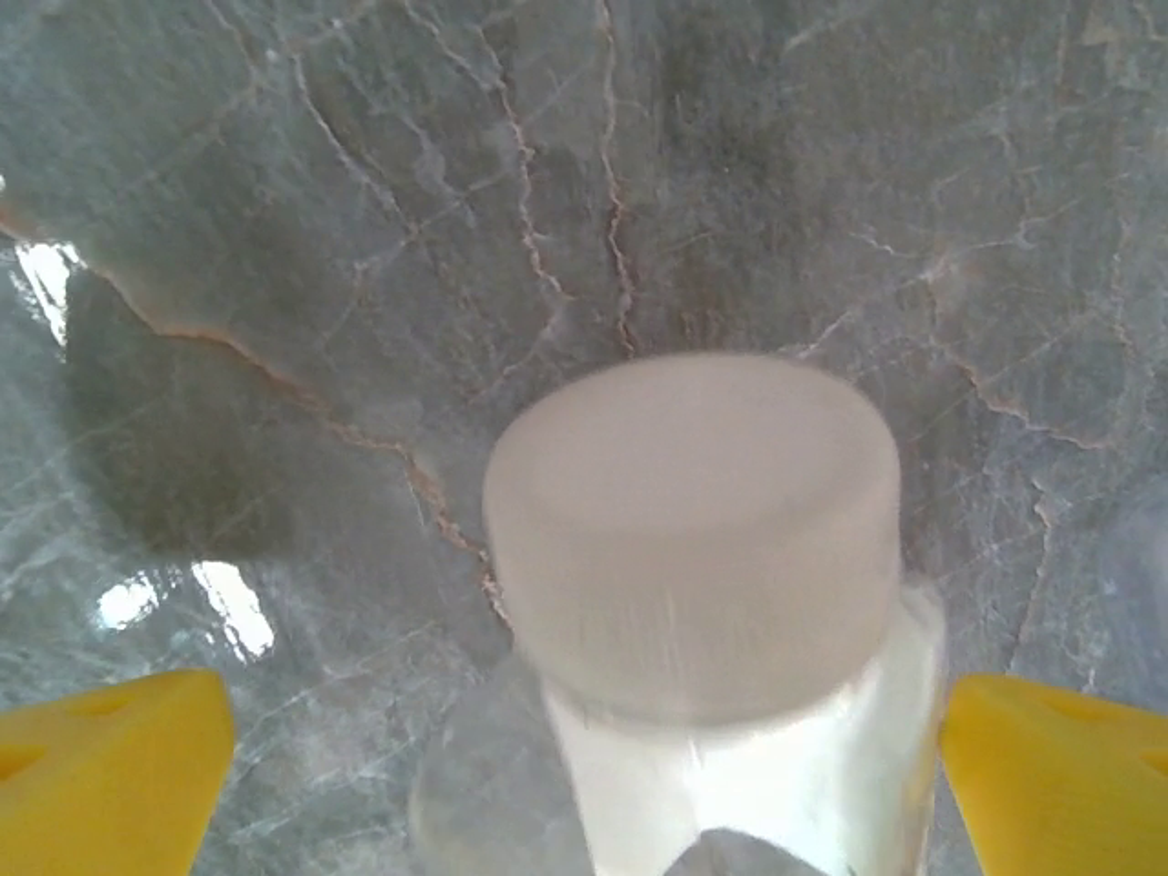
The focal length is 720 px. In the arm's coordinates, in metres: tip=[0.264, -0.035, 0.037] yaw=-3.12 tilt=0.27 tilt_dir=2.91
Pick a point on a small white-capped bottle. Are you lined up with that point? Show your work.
Small white-capped bottle: pixel (723, 670)
Going straight down, the gripper lands at: (550, 603)
Gap right in the picture ≈ 0.025 m
Gap up in the picture ≈ -0.010 m
Picture right, in the arm's axes = (cos(yaw), sin(yaw)) = (cos(-3.12), sin(-3.12)) = (-1.000, -0.022)
Picture up, in the arm's axes = (-sin(yaw), cos(yaw)) = (0.022, -1.000)
Move = gap right × picture right + gap up × picture up = 0.025 × (-1.000, -0.022) + (-0.010) × (0.022, -1.000) = (-0.025, 0.009) m
New position = tip + move = (0.264, -0.035) + (-0.025, 0.009) = (0.239, -0.026) m
Length of the move = √((-0.025)² + 0.009²) = 0.027 m
Lined up (within 0.02 m)? 0.027 ≥ 0.02, so no
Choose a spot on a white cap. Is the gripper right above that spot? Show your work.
White cap: pixel (690, 511)
Going straight down, the gripper lands at: (550, 603)
Gap right in the picture ≈ 0.022 m
Gap up in the picture ≈ 0.014 m
Picture right, in the arm's axes = (cos(yaw), sin(yaw)) = (cos(-3.12), sin(-3.12)) = (-1.000, -0.022)
Picture up, in the arm's axes = (-sin(yaw), cos(yaw)) = (0.022, -1.000)
Move = gap right × picture right + gap up × picture up = 0.022 × (-1.000, -0.022) + 0.014 × (0.022, -1.000) = (-0.022, -0.014) m
New position = tip + move = (0.264, -0.035) + (-0.022, -0.014) = (0.242, -0.049) m
Length of the move = √((-0.022)² + (-0.014)²) = 0.026 m
Lined up (within 0.02 m)? 0.026 ≥ 0.02, so no
